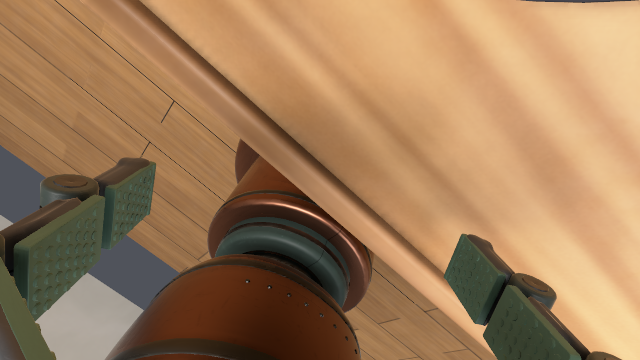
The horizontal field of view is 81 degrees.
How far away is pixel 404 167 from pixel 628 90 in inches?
4.12

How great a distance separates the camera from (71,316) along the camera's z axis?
245.4 cm

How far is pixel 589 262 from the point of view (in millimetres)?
217

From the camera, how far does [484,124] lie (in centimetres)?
18.4

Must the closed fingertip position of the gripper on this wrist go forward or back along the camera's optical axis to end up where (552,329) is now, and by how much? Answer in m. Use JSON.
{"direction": "back", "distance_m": 0.055}

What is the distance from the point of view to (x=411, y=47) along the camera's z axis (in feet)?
0.565

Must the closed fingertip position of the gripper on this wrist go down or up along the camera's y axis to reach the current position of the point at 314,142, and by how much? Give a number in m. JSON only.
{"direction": "up", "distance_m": 0.042}

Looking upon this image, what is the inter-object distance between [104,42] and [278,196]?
3.054 ft

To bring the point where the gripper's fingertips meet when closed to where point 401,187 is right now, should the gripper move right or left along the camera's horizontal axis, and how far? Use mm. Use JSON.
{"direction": "right", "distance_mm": 54}

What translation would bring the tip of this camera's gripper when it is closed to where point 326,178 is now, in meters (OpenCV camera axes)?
(0.009, -0.020, 0.065)

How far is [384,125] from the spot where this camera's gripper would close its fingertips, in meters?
0.072

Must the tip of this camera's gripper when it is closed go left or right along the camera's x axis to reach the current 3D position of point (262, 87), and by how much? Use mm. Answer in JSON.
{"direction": "left", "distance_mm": 28}

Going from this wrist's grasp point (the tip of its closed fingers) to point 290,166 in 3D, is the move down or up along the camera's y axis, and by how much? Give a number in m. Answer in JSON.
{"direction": "up", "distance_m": 0.028}

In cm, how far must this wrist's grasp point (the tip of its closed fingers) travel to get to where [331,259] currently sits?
57.5

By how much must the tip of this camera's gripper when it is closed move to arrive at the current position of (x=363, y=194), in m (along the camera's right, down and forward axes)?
(0.033, -0.010, 0.072)

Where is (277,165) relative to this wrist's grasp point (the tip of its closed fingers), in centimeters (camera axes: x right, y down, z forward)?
(-2.2, -2.9, 6.6)

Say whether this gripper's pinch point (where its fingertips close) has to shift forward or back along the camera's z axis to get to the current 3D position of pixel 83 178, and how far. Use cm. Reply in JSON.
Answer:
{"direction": "back", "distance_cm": 4.5}

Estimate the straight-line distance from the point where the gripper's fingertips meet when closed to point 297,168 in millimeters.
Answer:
68

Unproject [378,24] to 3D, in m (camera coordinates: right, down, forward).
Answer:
(0.027, -0.071, 0.171)

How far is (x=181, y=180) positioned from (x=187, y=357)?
1.252m
